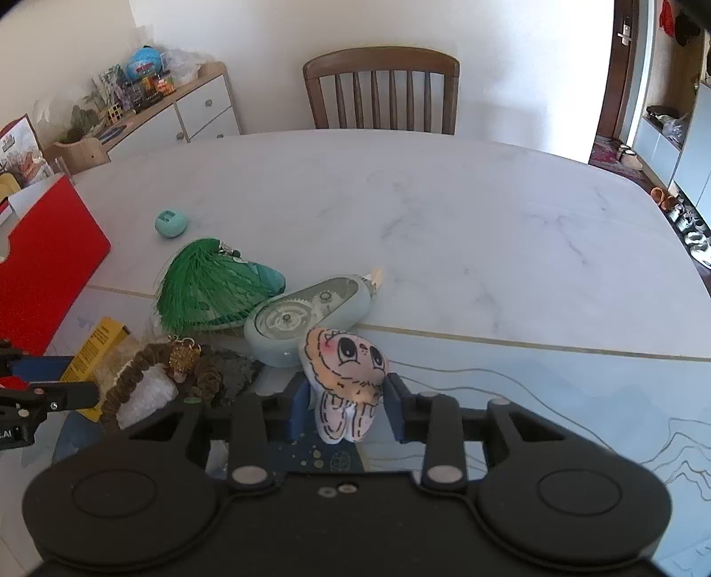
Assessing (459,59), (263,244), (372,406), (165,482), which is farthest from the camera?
(459,59)

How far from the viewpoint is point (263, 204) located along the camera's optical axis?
0.31 m

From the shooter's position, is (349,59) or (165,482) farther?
(349,59)

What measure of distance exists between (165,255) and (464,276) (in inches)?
10.65

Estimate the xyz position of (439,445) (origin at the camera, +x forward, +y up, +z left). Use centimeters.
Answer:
(6.8, -3.2, -2.0)

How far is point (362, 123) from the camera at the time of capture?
0.95 metres

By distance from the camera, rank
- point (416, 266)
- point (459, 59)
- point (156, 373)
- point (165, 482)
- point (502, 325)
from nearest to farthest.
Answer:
point (165, 482), point (156, 373), point (502, 325), point (416, 266), point (459, 59)

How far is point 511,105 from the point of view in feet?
2.76

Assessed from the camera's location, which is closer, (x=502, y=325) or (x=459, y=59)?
(x=502, y=325)

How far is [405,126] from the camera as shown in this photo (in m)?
0.94

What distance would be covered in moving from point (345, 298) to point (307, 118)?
107.1 centimetres

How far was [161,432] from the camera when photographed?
0.07 m

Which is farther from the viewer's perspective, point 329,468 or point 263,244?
point 263,244

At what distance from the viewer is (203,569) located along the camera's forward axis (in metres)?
0.03

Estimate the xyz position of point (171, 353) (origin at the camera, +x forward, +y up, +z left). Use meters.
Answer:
(0.162, -0.027, 0.098)

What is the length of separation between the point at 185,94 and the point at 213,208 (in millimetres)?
757

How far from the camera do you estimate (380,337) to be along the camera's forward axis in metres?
0.21

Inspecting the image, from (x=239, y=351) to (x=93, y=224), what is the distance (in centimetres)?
25.7

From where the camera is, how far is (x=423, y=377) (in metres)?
0.19

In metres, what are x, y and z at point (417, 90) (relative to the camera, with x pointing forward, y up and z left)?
(0.834, 0.642, -0.205)

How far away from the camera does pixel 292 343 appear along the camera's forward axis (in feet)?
0.58

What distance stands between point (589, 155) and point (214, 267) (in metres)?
1.27

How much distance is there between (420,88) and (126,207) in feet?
2.82
